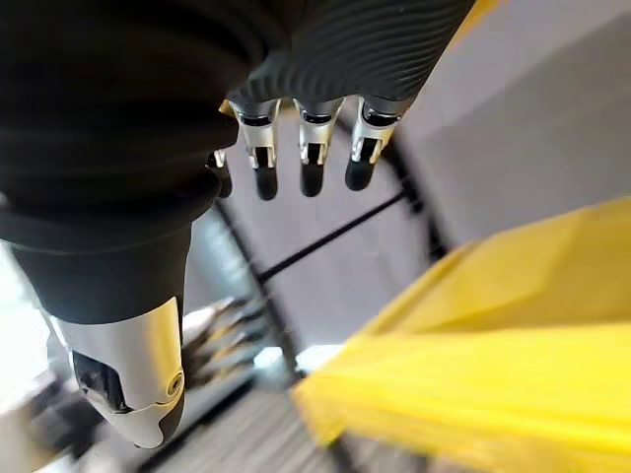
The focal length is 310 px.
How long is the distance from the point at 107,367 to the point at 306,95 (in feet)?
0.287

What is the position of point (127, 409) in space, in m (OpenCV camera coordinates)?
(-0.044, 0.040, 0.079)

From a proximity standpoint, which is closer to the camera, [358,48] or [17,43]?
[17,43]

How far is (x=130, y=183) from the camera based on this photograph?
0.050 m

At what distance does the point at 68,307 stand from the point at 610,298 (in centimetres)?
29.9

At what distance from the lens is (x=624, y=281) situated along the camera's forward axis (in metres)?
0.221

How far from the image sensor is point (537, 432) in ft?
0.486

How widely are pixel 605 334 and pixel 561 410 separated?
66 mm

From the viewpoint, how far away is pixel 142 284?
0.063 metres

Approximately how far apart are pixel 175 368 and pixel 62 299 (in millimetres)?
33

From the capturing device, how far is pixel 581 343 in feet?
0.605

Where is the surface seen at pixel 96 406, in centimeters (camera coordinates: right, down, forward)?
(-5.2, 4.0, 8.0)

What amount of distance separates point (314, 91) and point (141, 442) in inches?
4.39

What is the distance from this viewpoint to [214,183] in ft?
0.212

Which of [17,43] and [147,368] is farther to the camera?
[147,368]

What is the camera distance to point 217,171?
0.185 metres

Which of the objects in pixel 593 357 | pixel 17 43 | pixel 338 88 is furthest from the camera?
pixel 593 357

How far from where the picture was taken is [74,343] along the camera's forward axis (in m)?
0.069

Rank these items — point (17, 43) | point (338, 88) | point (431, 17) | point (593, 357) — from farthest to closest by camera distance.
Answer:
point (593, 357) → point (338, 88) → point (431, 17) → point (17, 43)

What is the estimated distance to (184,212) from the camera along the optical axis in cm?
5.8

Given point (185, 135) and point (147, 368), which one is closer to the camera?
point (185, 135)

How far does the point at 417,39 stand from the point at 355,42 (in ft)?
0.048

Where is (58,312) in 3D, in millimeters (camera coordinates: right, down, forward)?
(-49, 12, 64)
